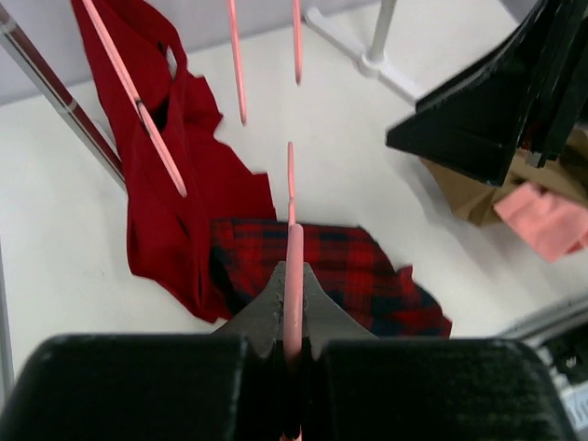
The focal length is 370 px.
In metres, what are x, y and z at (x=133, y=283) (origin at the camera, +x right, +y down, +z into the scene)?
(-0.251, 0.098, 0.573)

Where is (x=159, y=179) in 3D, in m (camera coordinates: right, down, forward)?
(-0.150, -0.047, 0.412)

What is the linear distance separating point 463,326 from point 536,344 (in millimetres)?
112

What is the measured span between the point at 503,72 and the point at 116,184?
24.09 inches

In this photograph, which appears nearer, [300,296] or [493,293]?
[300,296]

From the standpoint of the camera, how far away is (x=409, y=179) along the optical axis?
642 mm

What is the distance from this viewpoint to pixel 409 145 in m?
0.23

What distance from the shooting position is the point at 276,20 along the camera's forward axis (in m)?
0.74

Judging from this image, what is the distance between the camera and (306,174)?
0.64 metres

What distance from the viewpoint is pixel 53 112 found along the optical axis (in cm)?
69.0

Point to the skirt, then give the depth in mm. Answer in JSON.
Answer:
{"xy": [356, 267], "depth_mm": 522}

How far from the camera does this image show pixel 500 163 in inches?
8.02

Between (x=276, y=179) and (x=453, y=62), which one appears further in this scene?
(x=453, y=62)

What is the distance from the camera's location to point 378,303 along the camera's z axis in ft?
1.70

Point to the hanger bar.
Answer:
[293,267]

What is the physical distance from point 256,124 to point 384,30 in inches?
11.06

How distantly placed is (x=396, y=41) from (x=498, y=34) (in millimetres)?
226

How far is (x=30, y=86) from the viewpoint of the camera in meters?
0.68

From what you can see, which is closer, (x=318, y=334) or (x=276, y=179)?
(x=318, y=334)
